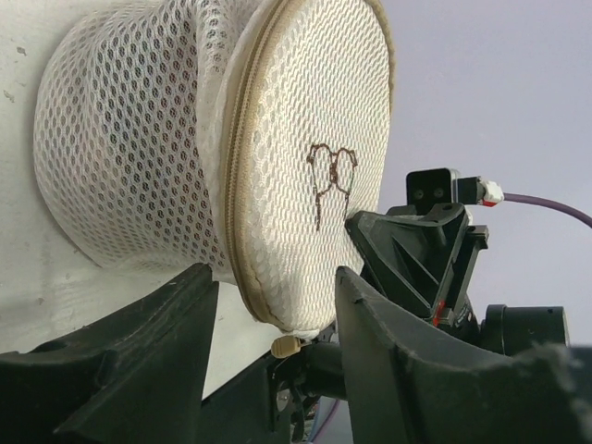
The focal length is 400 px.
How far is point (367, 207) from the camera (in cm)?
24.6
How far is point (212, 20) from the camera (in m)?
0.133
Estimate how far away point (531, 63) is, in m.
0.615
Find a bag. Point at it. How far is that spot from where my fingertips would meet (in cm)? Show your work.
Where the fingertips would meet: pixel (272, 272), depth ≈ 14.9 cm
Bag: pixel (214, 110), depth ≈ 12.7 cm
Forward = object depth - fingertip depth = 12.7 - 14.9 = -2.2 cm
Right of the fingertips ≈ -1.8 cm
Down from the fingertips ≈ -5.4 cm
Straight-line distance = sqrt(forward^2 + right^2 + down^2) = sqrt((-2.2)^2 + (-1.8)^2 + (-5.4)^2) = 6.1 cm
